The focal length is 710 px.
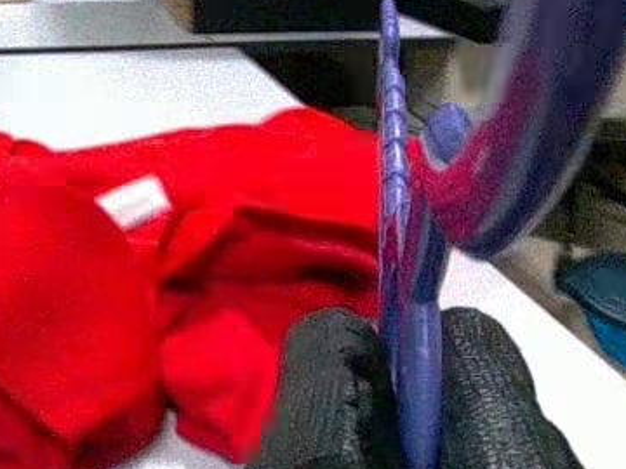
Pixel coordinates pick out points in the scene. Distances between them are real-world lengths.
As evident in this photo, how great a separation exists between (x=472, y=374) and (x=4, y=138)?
428 mm

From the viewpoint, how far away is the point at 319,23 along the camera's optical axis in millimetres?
942

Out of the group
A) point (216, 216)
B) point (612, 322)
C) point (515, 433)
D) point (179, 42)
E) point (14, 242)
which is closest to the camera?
point (515, 433)

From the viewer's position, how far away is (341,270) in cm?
34.0

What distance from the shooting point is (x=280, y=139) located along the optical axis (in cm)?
50.2

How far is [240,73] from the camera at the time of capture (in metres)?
0.77

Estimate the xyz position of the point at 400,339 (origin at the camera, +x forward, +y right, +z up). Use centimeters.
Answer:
(7.3, 0.9, -1.1)

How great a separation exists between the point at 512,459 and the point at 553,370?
0.28 meters

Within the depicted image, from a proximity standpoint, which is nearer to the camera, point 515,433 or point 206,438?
point 515,433

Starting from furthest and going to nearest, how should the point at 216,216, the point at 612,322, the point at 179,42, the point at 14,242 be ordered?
the point at 612,322 → the point at 179,42 → the point at 216,216 → the point at 14,242

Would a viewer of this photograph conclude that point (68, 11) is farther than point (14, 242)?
Yes

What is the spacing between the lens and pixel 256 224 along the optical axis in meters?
0.33

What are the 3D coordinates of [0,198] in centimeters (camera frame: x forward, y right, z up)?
(24.1, -10.5, 1.1)

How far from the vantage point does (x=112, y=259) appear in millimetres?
251

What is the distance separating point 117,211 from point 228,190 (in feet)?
0.24

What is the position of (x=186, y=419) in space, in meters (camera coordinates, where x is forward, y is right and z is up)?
(0.270, -0.049, -0.073)

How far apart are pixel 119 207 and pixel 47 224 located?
0.08 meters

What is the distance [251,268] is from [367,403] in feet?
0.88

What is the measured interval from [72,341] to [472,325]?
187 mm

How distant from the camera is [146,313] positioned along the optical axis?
0.850 feet

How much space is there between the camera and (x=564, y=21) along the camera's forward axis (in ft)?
0.16

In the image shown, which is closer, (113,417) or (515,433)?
(515,433)

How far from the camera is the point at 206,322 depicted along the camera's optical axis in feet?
1.02
